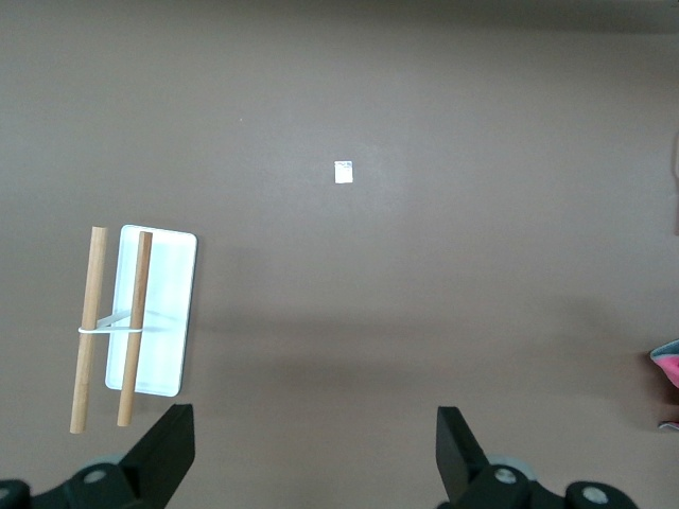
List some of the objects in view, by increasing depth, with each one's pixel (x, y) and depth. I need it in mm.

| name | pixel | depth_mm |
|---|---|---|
| small white paper square | [343, 170] | 583 |
| white wooden paper towel holder | [148, 323] | 591 |

